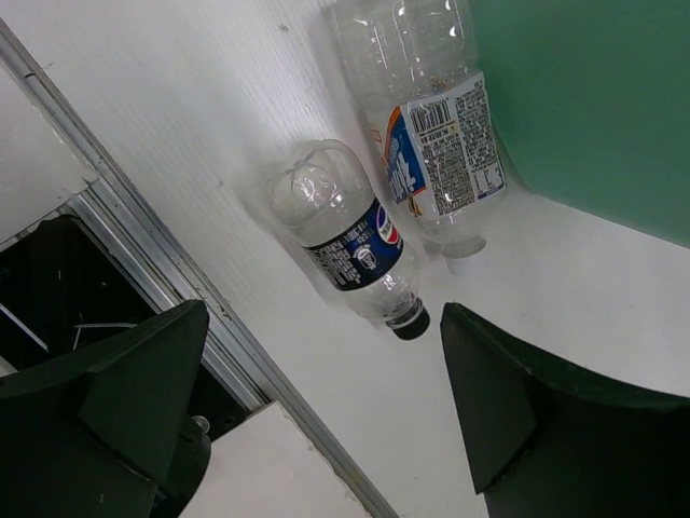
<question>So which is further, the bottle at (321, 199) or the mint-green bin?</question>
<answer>The bottle</answer>
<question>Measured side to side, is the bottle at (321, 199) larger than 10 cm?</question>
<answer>No</answer>
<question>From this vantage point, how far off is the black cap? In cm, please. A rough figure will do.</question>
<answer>31 cm</answer>
